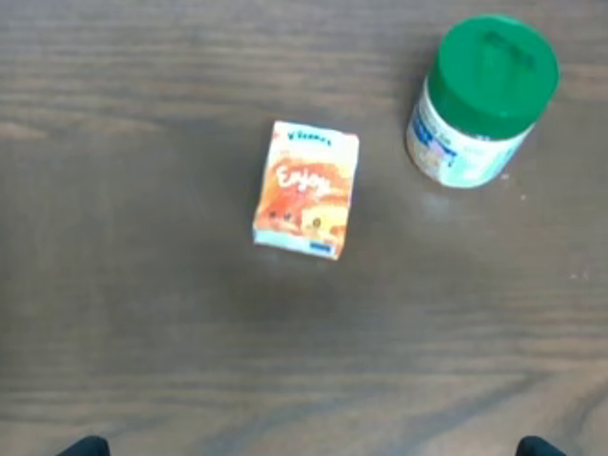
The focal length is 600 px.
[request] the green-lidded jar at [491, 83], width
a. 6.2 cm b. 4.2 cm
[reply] a. 6.2 cm
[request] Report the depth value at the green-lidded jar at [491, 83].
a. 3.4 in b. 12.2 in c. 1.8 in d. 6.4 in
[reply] b. 12.2 in
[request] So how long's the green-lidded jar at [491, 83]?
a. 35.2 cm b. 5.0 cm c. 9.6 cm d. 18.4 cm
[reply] c. 9.6 cm
